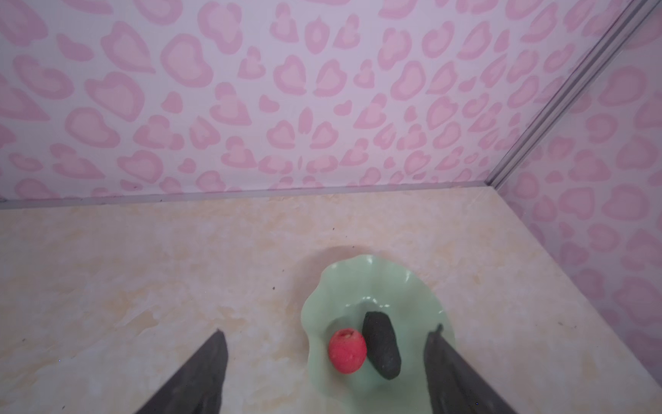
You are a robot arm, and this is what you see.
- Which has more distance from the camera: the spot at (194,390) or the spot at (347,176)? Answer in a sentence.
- Looking at the spot at (347,176) and the spot at (194,390), the one further back is the spot at (347,176).
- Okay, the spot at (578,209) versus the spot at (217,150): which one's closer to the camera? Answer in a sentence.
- Looking at the spot at (578,209) and the spot at (217,150), what sits nearer the lens is the spot at (217,150).
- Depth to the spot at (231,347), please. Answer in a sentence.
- The z-distance from the camera to the spot at (231,347) is 0.373 m.
